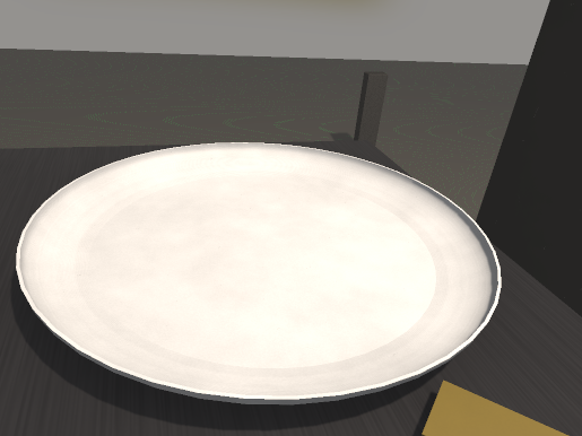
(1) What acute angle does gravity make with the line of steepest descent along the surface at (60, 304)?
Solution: 67 deg.
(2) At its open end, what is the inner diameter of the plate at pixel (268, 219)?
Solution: 27 centimeters.
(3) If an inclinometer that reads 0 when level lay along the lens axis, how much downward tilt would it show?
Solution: 28 deg.
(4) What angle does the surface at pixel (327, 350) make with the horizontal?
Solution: 0 deg.
